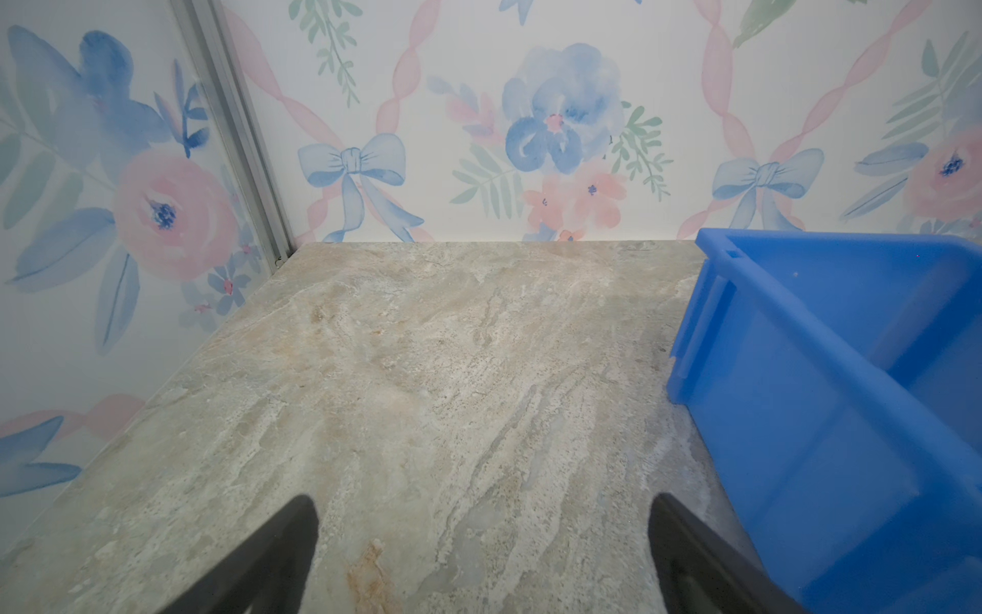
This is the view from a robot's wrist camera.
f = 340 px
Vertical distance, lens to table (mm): 198
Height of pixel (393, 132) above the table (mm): 126
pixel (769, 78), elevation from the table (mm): 176
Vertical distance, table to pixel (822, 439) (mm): 84
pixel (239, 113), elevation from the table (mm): 152
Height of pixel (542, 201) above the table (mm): 42
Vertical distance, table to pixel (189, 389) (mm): 0
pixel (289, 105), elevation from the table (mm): 156
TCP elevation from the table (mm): 103
